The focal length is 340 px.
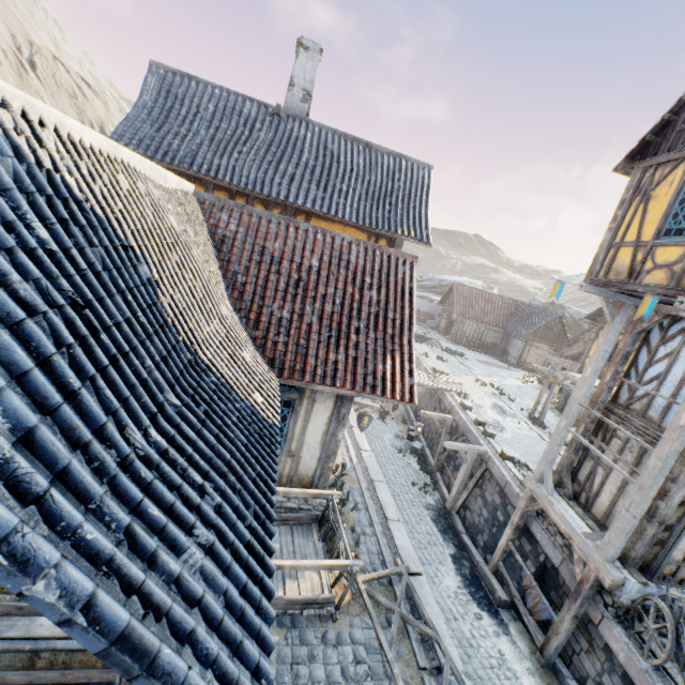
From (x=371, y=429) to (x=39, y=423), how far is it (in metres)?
19.4

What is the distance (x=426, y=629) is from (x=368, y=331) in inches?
222

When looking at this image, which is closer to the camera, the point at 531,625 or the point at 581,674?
the point at 581,674

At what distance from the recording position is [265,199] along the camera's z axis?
10.9m

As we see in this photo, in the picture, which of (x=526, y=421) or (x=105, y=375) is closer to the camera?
(x=105, y=375)

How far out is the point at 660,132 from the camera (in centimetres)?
820

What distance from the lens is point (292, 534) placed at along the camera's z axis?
7316mm

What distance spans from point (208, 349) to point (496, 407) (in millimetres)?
18940

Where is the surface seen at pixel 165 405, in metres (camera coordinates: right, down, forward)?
(-1.35, 0.48, 2.61)

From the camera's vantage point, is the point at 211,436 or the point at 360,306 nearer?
the point at 211,436

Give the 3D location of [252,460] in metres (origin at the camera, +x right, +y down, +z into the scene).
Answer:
(-0.92, 1.20, 3.48)

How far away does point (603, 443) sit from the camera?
9391mm

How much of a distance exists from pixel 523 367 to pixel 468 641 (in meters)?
28.4

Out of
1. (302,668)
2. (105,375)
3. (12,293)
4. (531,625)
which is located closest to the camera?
(12,293)

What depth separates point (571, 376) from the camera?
1817 cm

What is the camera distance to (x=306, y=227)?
26.9 feet

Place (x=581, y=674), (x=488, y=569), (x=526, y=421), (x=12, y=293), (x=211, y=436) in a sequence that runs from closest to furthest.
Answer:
1. (x=12, y=293)
2. (x=211, y=436)
3. (x=581, y=674)
4. (x=488, y=569)
5. (x=526, y=421)

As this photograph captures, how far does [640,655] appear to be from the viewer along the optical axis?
6852 mm

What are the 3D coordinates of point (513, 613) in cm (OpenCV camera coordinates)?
(507, 805, 1016)

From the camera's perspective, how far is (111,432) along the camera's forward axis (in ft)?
6.21

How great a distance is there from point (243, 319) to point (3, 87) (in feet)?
15.8

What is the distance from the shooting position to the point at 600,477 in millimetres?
9414

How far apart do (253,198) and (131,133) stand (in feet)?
12.0
